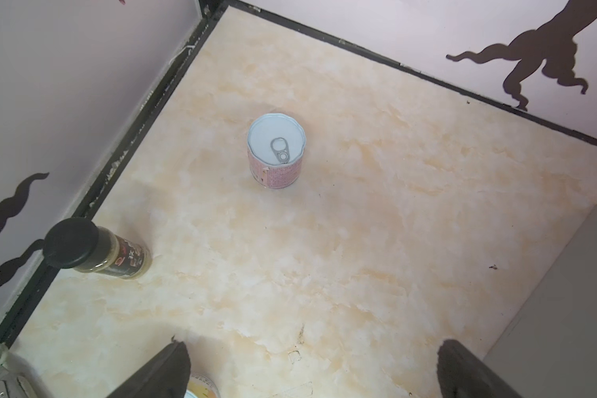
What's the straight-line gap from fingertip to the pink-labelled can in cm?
27.6 centimetres
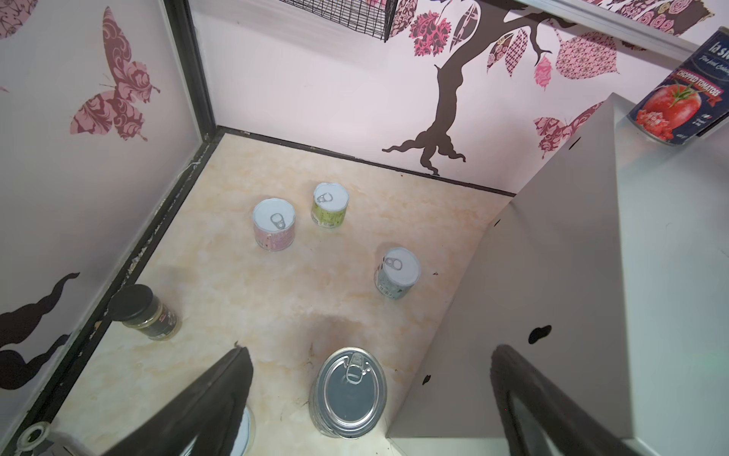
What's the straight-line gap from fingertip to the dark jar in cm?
33.9 centimetres
